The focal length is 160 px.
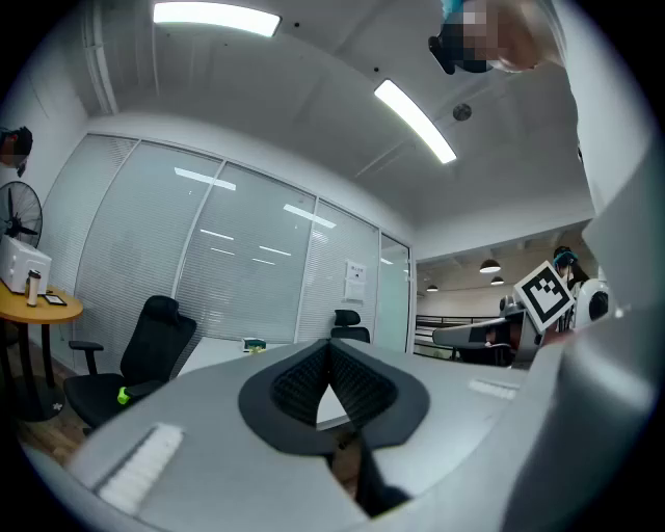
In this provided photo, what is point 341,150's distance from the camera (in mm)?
2310

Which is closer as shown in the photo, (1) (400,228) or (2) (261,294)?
(2) (261,294)

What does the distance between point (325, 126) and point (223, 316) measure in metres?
2.881

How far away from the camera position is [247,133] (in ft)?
4.736

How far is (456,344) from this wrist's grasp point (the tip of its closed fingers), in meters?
0.163

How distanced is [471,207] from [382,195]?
1.721 meters

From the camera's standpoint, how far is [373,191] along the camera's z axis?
2572 millimetres

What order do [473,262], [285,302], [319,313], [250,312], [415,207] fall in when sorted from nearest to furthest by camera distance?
[250,312], [285,302], [319,313], [415,207], [473,262]

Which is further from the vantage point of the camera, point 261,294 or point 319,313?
point 319,313

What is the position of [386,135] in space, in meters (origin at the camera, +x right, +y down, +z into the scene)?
(0.902, -2.076, 2.043)

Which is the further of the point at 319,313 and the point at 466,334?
the point at 319,313

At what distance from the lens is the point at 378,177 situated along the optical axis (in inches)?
108.91

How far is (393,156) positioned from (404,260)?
1.893 meters

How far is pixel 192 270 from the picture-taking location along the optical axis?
1026 millimetres

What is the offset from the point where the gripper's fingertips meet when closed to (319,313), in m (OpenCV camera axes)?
(-0.123, 0.474, 1.487)

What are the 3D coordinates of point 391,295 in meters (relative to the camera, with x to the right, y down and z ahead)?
(0.964, 0.514, 2.360)

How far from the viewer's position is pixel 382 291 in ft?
7.355

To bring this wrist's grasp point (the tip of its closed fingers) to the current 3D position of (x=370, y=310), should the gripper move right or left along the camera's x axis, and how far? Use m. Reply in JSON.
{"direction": "right", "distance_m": 0.529}

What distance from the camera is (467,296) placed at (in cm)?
394.6

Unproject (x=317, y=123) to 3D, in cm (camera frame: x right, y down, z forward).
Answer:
(-20.3, -220.6, 196.7)

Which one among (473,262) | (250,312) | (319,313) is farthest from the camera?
(473,262)

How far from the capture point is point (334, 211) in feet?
6.435

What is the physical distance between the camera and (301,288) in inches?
60.35

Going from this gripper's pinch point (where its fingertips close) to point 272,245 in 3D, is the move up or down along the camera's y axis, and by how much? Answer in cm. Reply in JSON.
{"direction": "up", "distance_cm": 22.3}

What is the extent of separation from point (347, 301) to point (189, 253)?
5.473 ft

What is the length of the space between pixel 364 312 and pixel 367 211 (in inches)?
59.48

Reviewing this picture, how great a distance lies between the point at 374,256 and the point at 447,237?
160.6 centimetres
